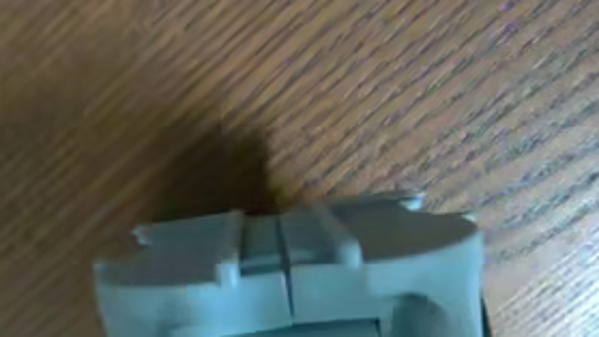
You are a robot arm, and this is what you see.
Prompt: camera to pixel <89, 303> distance pls
Tell me briefly.
Response: The image puts pixel <89, 303> at a depth of 137 mm.

Prompt: What depth would a depth sensor at the camera report for pixel <76, 82>? Tell me briefly.
Response: Pixel <76, 82> lies at roughly 133 mm from the camera.

Prompt: Distance of pixel <499, 129> from the lens? Tell me briefly.
Response: The camera sees pixel <499, 129> at a depth of 140 mm.

Prompt: What depth does the camera see pixel <108, 121> at? Tell me briefly.
Response: The distance from the camera to pixel <108, 121> is 134 mm.

